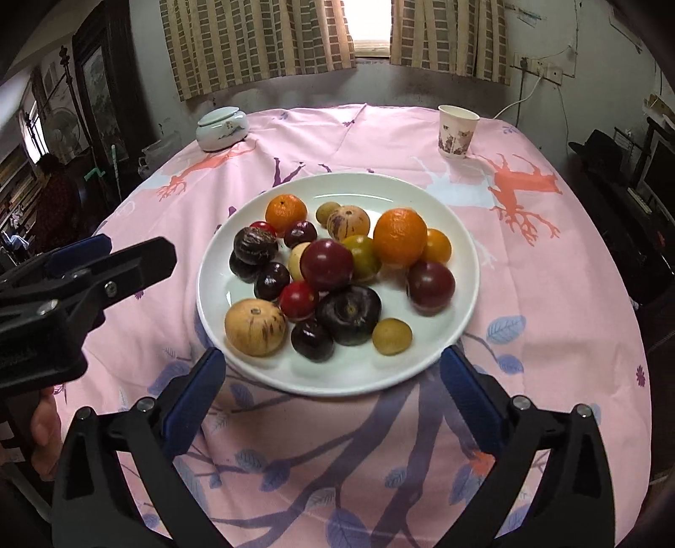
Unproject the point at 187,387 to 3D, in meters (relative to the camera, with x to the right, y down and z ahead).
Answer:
(-0.052, 0.040, 0.075)

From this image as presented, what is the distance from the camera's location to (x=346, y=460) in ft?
0.466

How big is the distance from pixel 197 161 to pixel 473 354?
0.627m

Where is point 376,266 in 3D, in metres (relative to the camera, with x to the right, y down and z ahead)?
(0.034, -0.008, 0.210)

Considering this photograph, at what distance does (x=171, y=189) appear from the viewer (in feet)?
1.393

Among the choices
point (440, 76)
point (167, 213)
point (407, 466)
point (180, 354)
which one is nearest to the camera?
point (407, 466)

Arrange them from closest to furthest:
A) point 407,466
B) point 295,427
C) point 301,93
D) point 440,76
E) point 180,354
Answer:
point 407,466
point 295,427
point 180,354
point 440,76
point 301,93

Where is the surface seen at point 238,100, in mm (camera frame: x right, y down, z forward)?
(-483, -881, 1026)

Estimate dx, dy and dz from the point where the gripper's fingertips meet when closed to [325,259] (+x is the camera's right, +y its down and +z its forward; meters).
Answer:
(-0.007, -0.048, 0.049)

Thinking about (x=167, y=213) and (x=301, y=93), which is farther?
(x=301, y=93)

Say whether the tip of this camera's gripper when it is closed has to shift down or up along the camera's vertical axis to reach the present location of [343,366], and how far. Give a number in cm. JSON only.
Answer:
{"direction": "down", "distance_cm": 2.9}

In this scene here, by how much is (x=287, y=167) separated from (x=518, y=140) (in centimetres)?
49.9

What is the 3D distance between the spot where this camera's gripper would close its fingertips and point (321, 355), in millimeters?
51

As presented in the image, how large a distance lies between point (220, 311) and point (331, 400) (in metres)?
0.118

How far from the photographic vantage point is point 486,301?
202 millimetres

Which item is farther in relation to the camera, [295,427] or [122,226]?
[122,226]

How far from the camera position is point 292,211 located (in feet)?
0.848

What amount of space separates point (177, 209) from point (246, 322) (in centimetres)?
31.5

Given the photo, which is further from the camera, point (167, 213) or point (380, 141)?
point (380, 141)

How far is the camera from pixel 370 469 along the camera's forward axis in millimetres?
136

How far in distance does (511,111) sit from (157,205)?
1.253 metres

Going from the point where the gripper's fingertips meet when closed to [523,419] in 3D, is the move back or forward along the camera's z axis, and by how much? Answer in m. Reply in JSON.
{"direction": "back", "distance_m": 0.076}

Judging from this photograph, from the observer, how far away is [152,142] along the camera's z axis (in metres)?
1.210

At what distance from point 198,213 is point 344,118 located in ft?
1.303

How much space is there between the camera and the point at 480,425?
0.069 meters

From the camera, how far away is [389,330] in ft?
0.563

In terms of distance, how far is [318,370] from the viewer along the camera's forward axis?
17.8 centimetres
